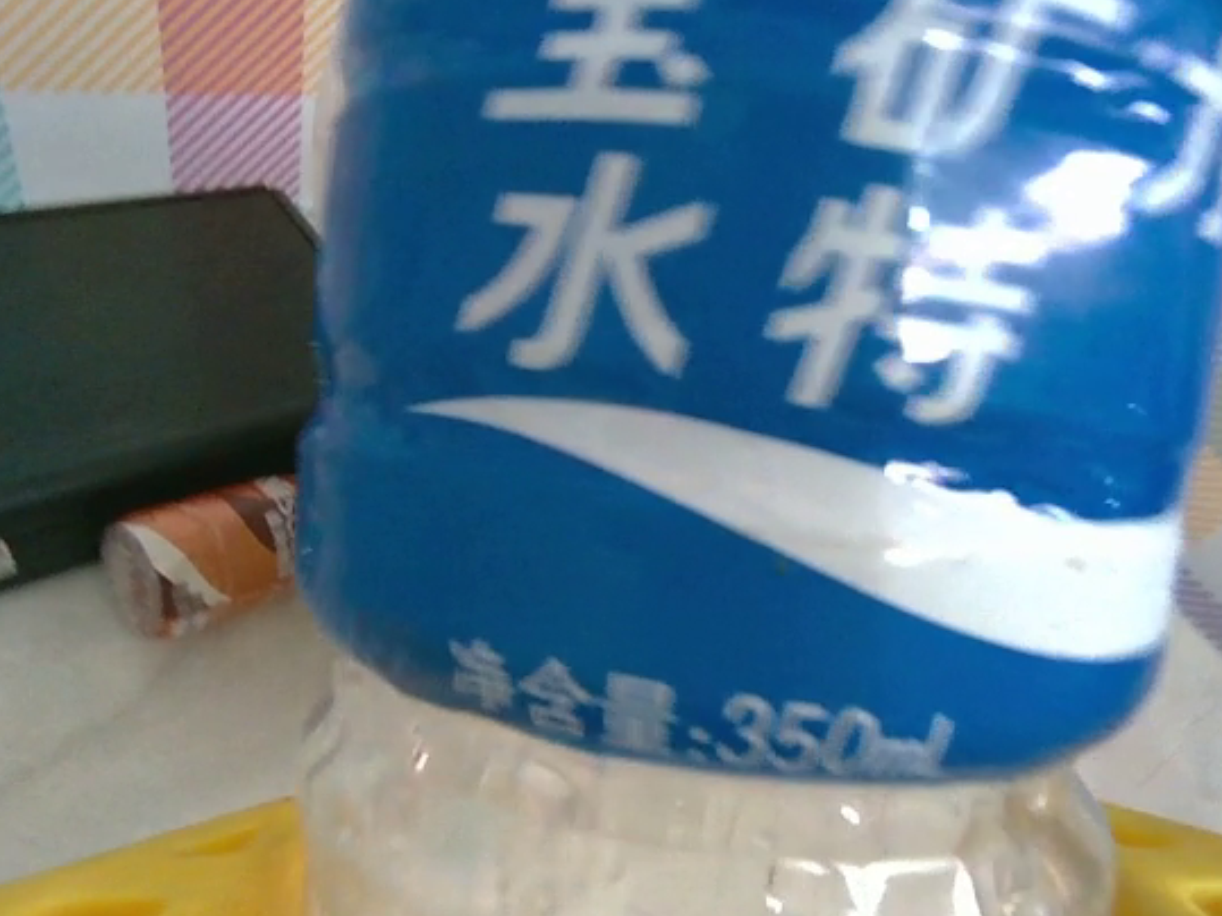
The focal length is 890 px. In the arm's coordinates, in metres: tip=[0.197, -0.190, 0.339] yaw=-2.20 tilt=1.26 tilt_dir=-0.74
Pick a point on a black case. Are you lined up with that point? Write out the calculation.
Black case: at (134, 368)
Where the gripper would land, going straight down: below the image
Gap right in the image ≈ -0.187 m
Gap up in the image ≈ 0.312 m
Image right, in the arm's axes = (cos(yaw), sin(yaw)) = (cos(-2.20), sin(-2.20)) = (-0.589, -0.808)
Image up, in the arm's axes = (-sin(yaw), cos(yaw)) = (0.808, -0.589)
Move = gap right × image right + gap up × image up = -0.187 × (-0.589, -0.808) + 0.312 × (0.808, -0.589) = (0.362, -0.033) m
Target = tip + move = (0.197, -0.190) + (0.362, -0.033) = (0.559, -0.223) m
Length of the move = √(0.362² + (-0.033)²) = 0.364 m
Lined up (within 0.02 m)? 0.364 ≥ 0.02, so no
